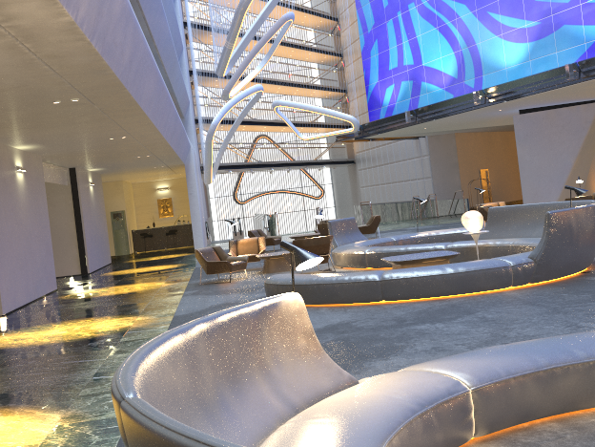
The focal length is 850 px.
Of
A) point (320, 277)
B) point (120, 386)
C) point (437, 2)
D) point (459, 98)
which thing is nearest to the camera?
point (120, 386)

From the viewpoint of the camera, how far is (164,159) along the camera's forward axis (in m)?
28.0

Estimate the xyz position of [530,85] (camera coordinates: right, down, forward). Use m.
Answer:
(7.67, -4.57, 28.66)

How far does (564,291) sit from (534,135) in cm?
2476

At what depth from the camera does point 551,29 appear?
2970cm

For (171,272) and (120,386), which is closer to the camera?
(120,386)

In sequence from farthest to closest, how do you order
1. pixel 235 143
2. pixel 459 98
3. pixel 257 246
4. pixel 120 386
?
pixel 235 143 > pixel 459 98 > pixel 257 246 > pixel 120 386

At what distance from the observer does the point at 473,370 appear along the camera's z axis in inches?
203

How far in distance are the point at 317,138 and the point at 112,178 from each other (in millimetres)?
10324

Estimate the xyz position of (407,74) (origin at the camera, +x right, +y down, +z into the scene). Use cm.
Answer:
(495, -675, 3867)

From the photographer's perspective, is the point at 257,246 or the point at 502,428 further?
the point at 257,246

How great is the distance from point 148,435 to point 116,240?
3707 centimetres

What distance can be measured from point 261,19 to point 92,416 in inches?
937

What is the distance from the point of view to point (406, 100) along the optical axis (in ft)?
128

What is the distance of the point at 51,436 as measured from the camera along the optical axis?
6.23m

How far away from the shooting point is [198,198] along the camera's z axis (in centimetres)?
3326

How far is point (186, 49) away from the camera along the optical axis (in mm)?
44718

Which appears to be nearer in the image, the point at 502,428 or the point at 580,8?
the point at 502,428

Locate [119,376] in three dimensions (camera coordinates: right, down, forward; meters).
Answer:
(-0.62, 0.53, 2.91)

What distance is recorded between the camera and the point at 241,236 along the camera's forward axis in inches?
1580

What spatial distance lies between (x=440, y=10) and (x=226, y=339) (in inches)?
1312

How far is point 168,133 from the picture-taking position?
21189 millimetres

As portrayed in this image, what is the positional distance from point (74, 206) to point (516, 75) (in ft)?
54.8
